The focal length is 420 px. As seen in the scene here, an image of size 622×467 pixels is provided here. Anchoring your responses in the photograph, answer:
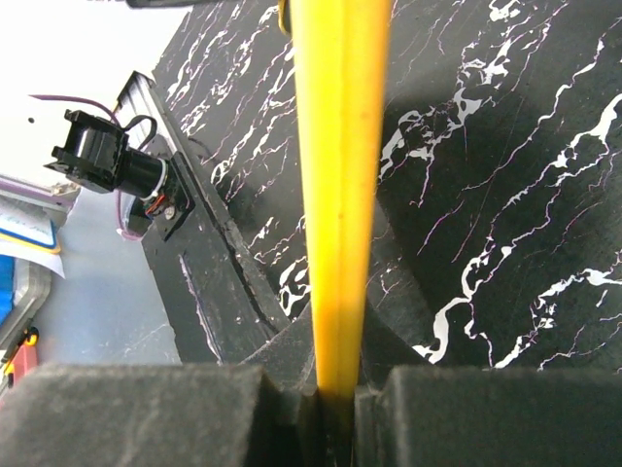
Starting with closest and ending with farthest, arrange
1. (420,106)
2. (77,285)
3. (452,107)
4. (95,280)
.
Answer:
1. (452,107)
2. (420,106)
3. (95,280)
4. (77,285)

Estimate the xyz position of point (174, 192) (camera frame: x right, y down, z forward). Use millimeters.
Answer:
(-185, -57, 594)

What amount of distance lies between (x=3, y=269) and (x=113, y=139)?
453 mm

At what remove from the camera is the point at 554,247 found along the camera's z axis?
0.837 feet

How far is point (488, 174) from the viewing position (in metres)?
0.299

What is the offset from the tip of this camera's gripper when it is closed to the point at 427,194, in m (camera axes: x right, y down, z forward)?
(0.088, -0.050, 0.180)

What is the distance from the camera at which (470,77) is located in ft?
1.086

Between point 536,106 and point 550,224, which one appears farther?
point 536,106

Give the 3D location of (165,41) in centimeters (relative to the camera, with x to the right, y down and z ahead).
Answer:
(-26.5, -35.3, 79.6)

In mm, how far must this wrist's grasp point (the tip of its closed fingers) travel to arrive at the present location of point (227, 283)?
336

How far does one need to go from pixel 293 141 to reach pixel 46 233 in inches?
25.02

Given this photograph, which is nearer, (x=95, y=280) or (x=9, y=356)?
(x=95, y=280)

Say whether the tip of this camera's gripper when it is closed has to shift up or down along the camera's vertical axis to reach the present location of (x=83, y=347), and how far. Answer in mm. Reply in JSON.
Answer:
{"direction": "down", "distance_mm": 155}

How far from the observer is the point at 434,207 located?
1.055 feet

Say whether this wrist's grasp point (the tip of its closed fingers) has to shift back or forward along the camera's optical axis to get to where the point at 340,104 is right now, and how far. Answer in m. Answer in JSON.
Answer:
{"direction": "back", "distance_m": 0.101}

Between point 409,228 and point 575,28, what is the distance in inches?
7.28

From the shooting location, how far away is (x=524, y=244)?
269mm

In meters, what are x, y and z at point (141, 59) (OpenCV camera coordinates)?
(-0.313, -0.322, 0.809)

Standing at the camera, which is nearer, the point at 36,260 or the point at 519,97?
the point at 519,97

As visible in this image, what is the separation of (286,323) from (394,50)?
0.278 meters

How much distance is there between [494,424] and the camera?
0.030 metres

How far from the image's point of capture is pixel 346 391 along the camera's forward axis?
0.262 ft

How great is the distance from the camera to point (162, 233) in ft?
1.932

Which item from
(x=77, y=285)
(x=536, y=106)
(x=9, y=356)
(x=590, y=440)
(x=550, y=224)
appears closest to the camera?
(x=590, y=440)

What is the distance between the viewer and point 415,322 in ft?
1.006

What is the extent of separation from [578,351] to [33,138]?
569 millimetres

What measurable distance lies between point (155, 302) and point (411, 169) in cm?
38.3
